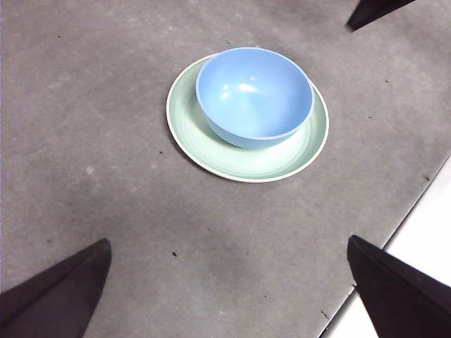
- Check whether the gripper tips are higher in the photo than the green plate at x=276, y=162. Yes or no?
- No.
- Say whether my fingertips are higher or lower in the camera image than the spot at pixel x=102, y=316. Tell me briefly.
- In the camera image, the fingertips appear higher than the spot at pixel x=102, y=316.
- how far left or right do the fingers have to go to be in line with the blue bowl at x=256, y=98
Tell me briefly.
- It's 3.3 centimetres to the right.
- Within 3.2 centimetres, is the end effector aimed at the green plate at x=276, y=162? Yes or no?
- No.
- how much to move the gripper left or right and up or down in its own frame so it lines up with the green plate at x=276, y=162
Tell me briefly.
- Move 5.4 centimetres to the right and 5.5 centimetres down.
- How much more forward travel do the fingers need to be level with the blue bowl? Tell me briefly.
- The blue bowl is 32.7 centimetres ahead.
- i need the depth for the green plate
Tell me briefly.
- 38.4 centimetres or so.
